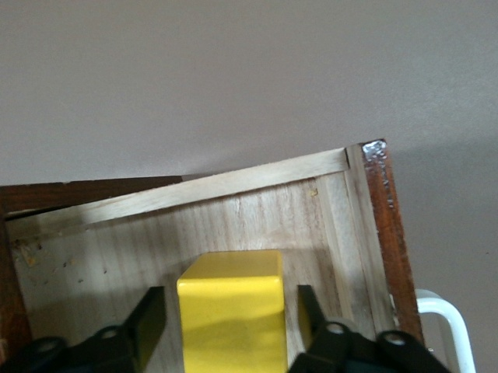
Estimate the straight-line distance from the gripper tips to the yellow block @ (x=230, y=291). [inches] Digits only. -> 1.2
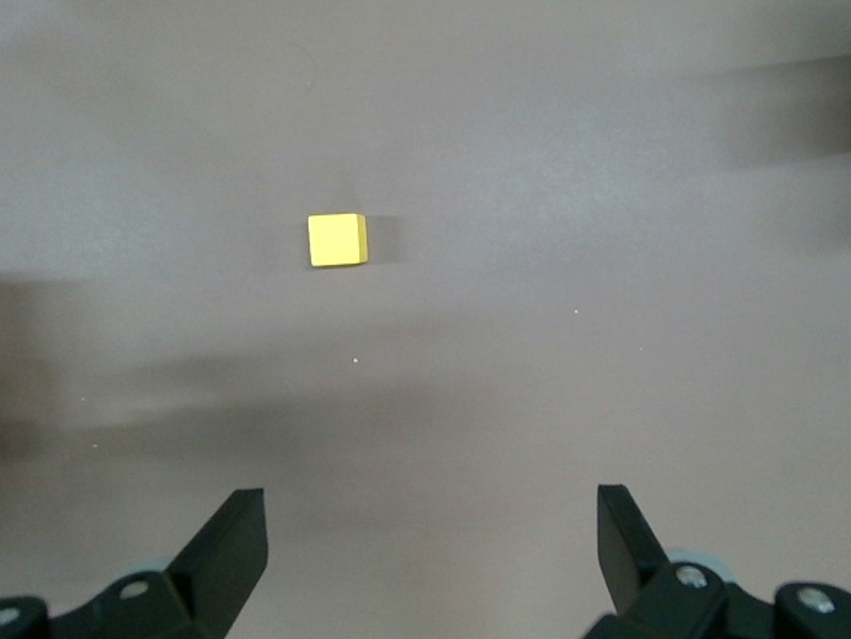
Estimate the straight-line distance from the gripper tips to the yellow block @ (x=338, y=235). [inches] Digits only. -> 16.8
